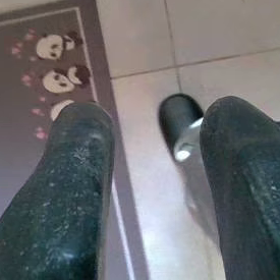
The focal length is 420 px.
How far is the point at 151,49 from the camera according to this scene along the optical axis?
0.604 meters

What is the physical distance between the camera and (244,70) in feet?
2.001

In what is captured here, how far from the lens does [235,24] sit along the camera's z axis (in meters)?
0.594

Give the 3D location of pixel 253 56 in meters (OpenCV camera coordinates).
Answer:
(0.167, -0.124, 0.605)

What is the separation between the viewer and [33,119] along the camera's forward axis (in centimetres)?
62.9

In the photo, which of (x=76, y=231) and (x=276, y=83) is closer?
(x=76, y=231)

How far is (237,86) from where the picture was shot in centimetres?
61.5

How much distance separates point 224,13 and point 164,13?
88 mm

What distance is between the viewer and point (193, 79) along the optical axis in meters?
0.613

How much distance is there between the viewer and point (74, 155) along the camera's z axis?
0.071 metres

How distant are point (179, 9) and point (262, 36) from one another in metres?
0.127

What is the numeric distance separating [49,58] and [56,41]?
0.092 feet

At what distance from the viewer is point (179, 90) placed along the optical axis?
617 millimetres

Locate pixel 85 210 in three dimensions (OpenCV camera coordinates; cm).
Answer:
(-0.8, 1.0, 6.2)

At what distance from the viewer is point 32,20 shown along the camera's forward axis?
23.52 inches

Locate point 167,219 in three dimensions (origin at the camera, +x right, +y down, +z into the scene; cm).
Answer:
(4.3, 12.2, 65.9)

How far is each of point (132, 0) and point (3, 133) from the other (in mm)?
283

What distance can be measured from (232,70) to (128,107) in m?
0.164

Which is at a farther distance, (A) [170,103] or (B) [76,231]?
(A) [170,103]

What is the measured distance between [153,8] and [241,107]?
0.532 metres
